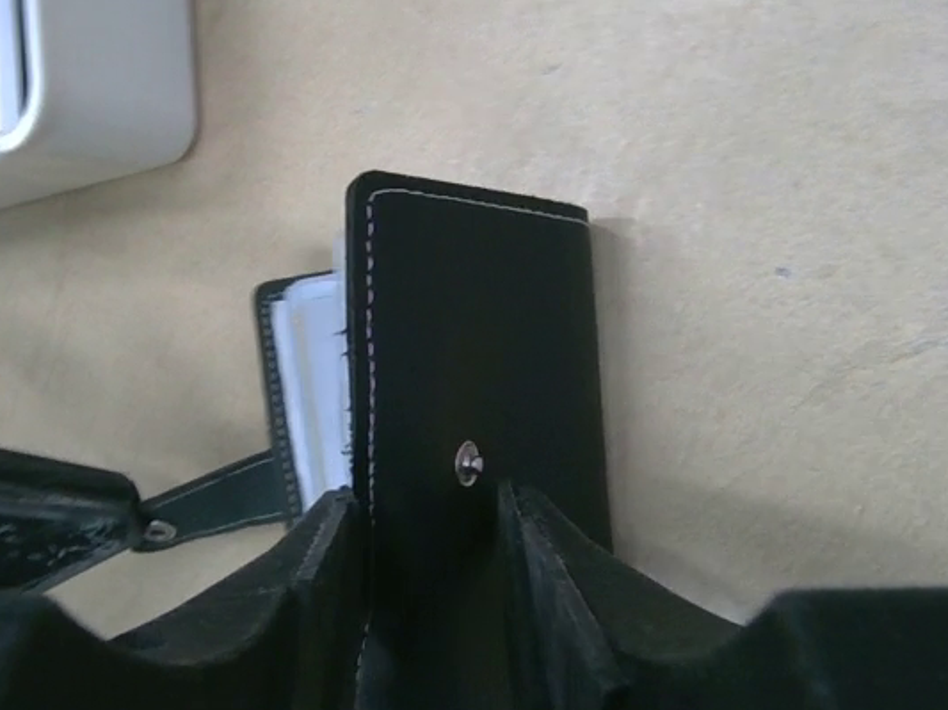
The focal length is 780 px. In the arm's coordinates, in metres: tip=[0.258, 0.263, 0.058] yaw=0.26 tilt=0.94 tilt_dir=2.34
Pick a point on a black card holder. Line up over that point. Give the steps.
Black card holder: pixel (472, 278)
Spot straight below the gripper: (436, 471)
Offset right in the image: about 0.007 m
Offset up in the image: about 0.037 m
Image right, in the arm's axes = (cos(yaw), sin(yaw)) = (cos(0.26), sin(0.26)) = (0.966, 0.257)
Image up, in the arm's axes = (-sin(yaw), cos(yaw)) = (-0.257, 0.966)
Move = offset right * image right + offset up * image up = 0.007 * (0.966, 0.257) + 0.037 * (-0.257, 0.966) = (-0.003, 0.038) m
New position = tip + move = (0.258, 0.263) + (-0.003, 0.038) = (0.255, 0.301) m
Length of the move = sqrt((-0.003)^2 + 0.038^2) = 0.038 m
Lined up before the move (within 0.02 m)? 0.038 >= 0.02, so no
